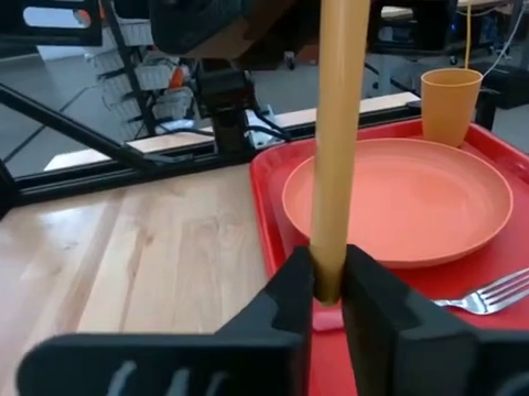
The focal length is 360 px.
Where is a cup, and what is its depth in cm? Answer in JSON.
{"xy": [450, 84], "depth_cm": 50.3}
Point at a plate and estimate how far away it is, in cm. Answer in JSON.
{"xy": [432, 196], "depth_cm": 42.1}
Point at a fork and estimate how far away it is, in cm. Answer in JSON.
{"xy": [498, 295], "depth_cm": 30.5}
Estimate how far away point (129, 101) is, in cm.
244.2
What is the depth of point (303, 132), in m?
0.614
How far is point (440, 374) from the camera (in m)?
0.044
